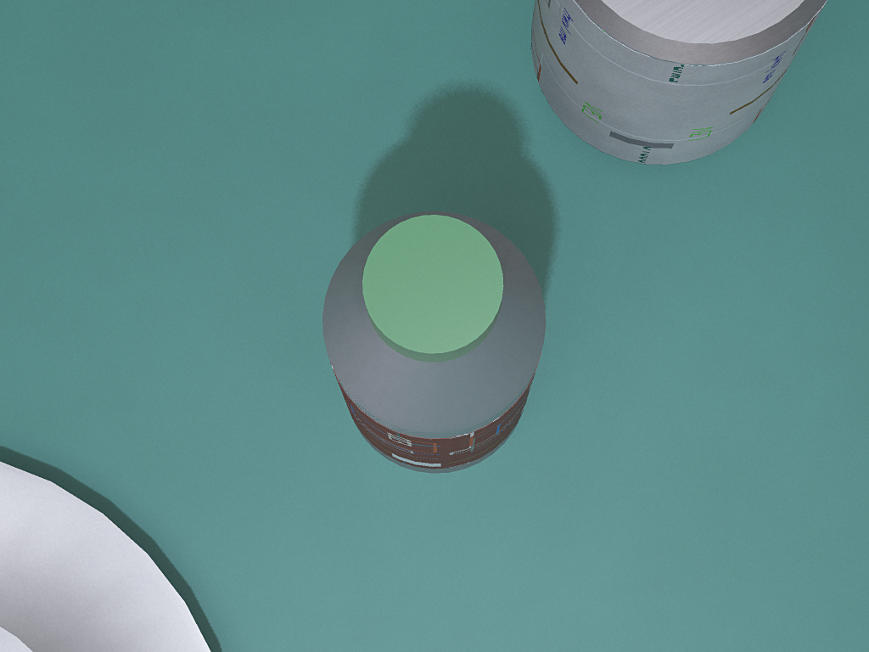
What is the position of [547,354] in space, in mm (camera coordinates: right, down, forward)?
(33, 8, 591)

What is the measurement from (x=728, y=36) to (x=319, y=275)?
0.513 feet

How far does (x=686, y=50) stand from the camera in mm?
493

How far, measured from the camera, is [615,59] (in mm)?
511

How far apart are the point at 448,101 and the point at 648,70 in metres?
0.109

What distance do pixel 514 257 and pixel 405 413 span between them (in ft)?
0.146

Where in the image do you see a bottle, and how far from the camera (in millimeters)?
(434, 339), 434 millimeters

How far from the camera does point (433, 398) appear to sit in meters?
0.466

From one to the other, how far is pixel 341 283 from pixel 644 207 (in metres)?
0.150

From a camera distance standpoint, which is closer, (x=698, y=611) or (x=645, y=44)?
(x=645, y=44)

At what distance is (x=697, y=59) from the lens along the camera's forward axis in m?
0.494

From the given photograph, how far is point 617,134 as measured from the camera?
1.877ft

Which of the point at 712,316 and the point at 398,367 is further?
the point at 712,316

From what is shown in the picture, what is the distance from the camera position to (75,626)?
57.0cm

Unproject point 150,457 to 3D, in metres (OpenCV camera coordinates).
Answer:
(-0.081, 0.038, 0.587)

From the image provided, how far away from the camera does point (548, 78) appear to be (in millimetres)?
579

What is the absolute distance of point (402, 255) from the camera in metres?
0.437

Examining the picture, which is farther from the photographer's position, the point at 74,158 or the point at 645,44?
the point at 74,158
